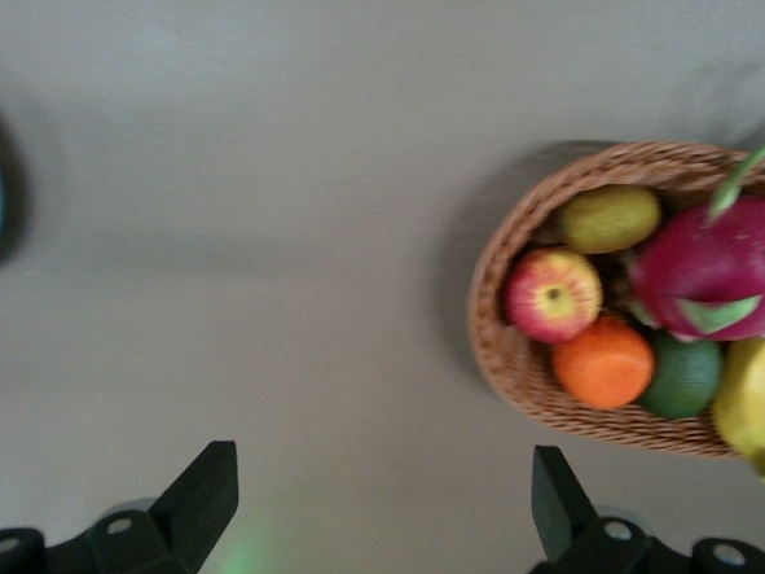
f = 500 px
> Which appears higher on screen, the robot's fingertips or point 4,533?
the robot's fingertips
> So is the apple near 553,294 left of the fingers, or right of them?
right
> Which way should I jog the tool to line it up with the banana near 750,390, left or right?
right
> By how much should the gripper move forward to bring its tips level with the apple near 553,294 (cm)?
about 20.5 centimeters
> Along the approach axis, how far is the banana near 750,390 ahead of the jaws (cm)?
about 22.6 centimeters
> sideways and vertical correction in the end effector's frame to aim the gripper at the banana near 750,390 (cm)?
27.3 centimeters to the right, 4.2 centimeters down
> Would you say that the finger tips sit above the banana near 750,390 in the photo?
no
